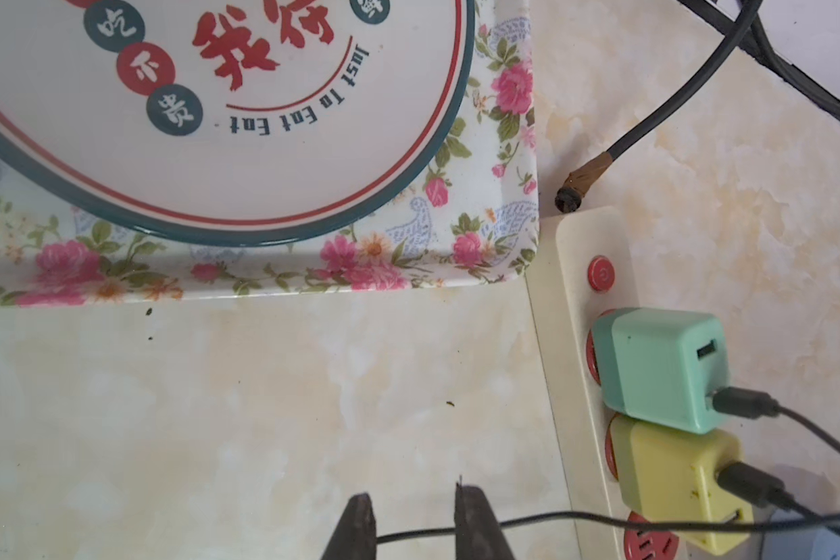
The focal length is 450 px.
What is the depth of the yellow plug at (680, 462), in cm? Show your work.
Actual span: about 3.5 cm
Endpoints: (679, 521), (681, 430)
Span in pixels = sqrt((681 - 679)^2 + (521 - 430)^2) = 91 px
Depth = focal length * actual span / span in pixels = 450 * 3.5 / 91 = 17.3 cm
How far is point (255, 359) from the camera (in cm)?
18.6
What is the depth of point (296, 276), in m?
0.186
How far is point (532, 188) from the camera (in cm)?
22.5
